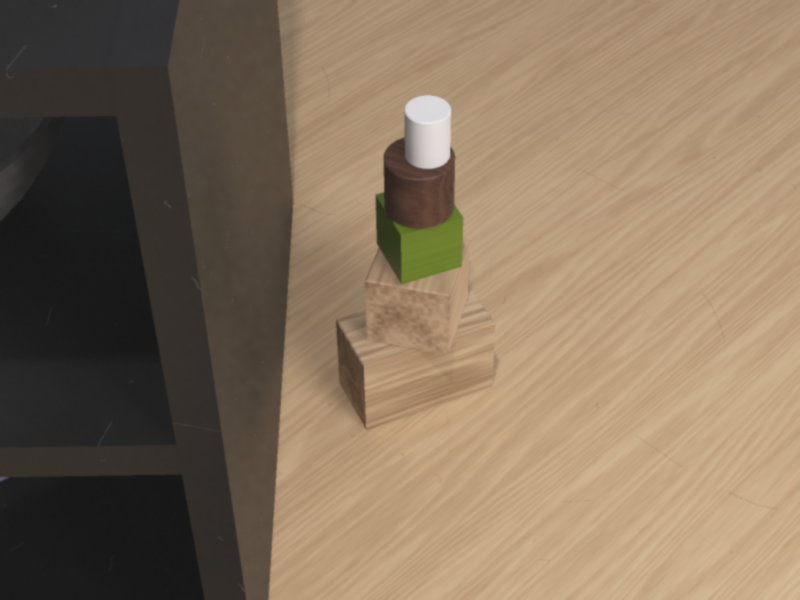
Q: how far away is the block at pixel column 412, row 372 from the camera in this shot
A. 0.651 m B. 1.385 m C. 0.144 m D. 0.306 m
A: A.
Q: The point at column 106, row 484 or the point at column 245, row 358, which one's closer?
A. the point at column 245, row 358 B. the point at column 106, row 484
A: A.
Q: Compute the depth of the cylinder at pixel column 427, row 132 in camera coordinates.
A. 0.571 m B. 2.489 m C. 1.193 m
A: A.
